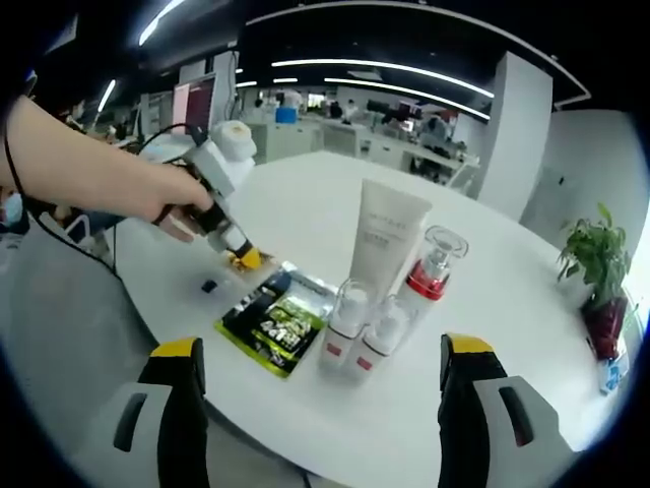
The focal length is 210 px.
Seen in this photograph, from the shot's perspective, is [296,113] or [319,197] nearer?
[319,197]

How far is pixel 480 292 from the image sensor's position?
0.343 metres

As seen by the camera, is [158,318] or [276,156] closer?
[158,318]

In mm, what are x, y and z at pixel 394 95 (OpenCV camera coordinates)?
(1510, -3084, 3456)

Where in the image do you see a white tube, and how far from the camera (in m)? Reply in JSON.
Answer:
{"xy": [387, 247], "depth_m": 0.180}

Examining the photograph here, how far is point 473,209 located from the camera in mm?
762

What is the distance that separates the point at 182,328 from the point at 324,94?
5020 millimetres

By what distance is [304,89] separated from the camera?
3948 millimetres

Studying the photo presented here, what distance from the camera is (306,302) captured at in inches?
11.46

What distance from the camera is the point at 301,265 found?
14.13 inches

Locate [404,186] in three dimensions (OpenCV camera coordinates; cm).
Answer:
(34.8, -24.4, 82.8)

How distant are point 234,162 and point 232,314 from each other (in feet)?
0.625

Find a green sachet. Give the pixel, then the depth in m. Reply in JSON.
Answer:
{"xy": [274, 325], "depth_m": 0.254}

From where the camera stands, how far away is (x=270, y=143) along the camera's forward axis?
276.9 centimetres

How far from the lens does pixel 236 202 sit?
0.527m

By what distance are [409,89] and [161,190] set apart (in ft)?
15.873

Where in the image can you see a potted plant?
[587, 266]

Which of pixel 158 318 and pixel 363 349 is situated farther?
pixel 158 318

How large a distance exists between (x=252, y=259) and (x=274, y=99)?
5075 mm

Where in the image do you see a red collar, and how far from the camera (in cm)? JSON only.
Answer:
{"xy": [426, 286], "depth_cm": 16.1}

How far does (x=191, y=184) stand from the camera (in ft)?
0.602
